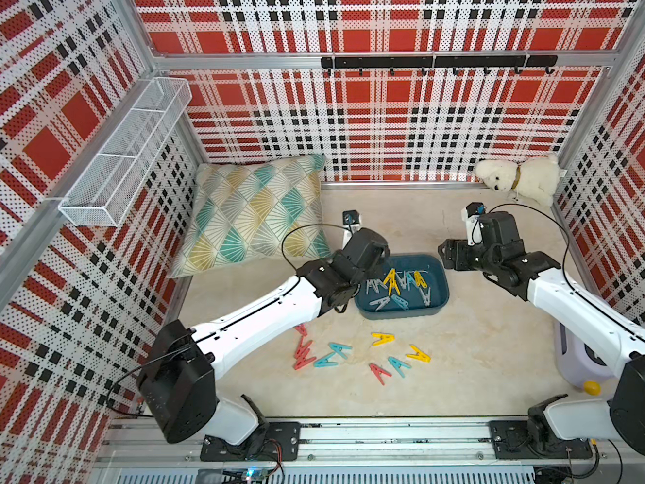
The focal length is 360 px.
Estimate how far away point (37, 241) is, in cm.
57.3
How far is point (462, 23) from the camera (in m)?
0.864
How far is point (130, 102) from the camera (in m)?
0.824
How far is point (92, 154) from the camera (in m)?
0.707
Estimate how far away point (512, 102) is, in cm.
104.8
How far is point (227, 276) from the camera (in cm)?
101.1
